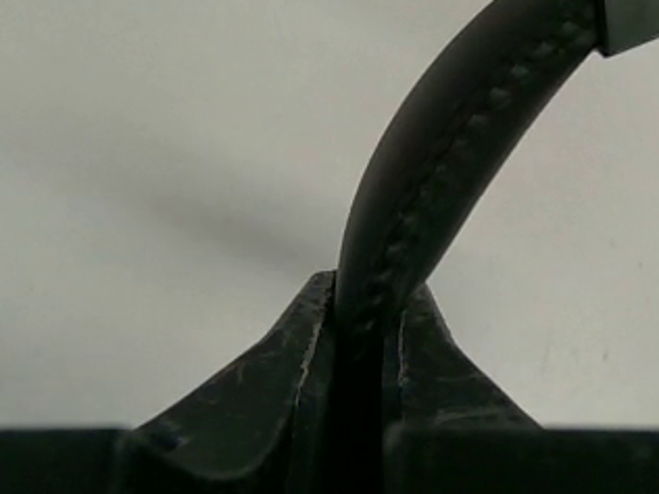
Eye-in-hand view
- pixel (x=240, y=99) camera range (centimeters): 42
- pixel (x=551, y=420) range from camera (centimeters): 42
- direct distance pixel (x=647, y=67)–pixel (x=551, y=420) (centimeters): 21
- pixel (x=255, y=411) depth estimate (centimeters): 9
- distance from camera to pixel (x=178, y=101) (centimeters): 42
